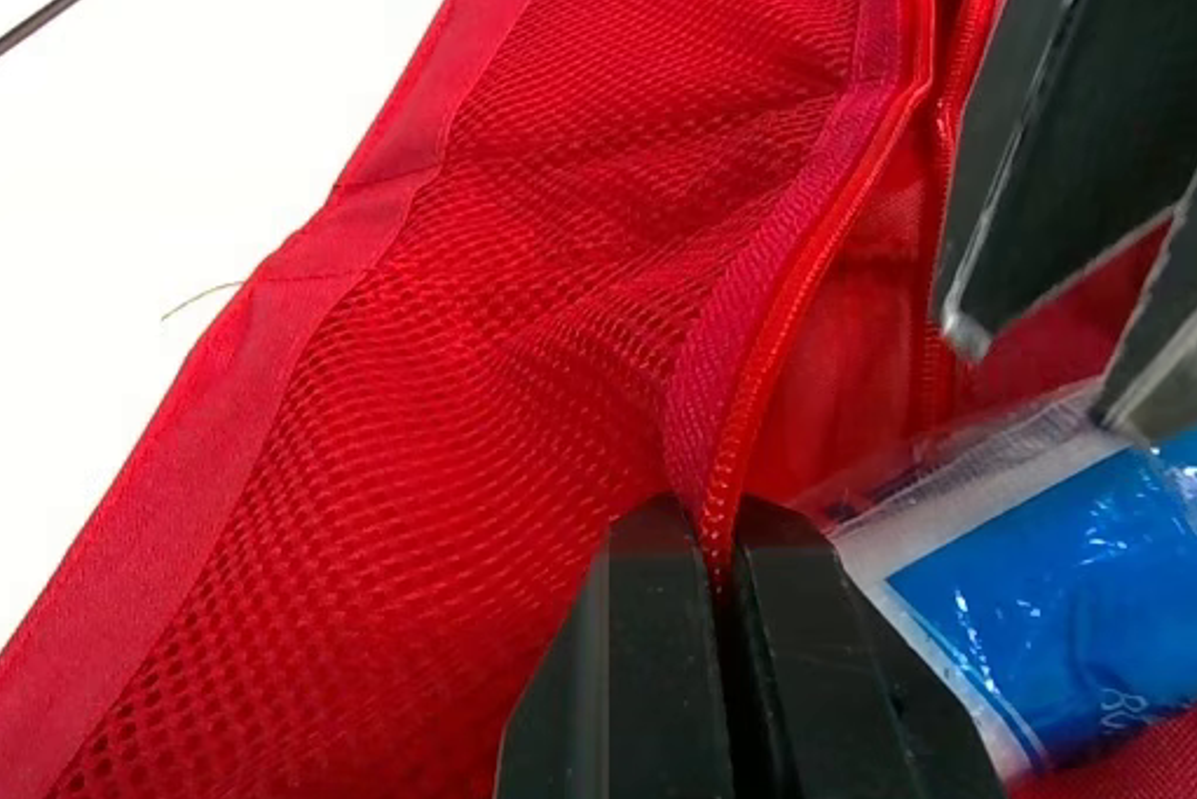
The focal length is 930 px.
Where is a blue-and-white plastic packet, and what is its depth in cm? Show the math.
Pixel: (1090, 582)
Edges: (1054, 402), (1190, 703)
Apparent size = sqrt((1190 - 1054)^2 + (703 - 402)^2) = 330 px
True size ≈ 3.5 cm
Depth = focal length * true size / apparent size = 930 * 3.5 / 330 = 9.9 cm
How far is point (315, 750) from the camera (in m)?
0.093
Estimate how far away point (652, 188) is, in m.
0.143
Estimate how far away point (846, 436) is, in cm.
11.7
